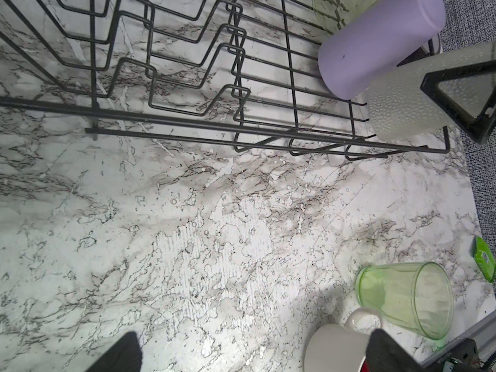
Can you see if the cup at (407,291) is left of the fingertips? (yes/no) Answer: no
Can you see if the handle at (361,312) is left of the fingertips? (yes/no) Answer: no
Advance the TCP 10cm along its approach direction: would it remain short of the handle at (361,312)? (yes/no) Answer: yes
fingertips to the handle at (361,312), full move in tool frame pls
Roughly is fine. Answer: 14cm right, 18cm down and 17cm forward.
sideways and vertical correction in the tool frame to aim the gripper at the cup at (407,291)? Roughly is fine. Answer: 18cm right and 14cm down.
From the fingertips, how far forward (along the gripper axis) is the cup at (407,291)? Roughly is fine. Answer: 16cm forward.
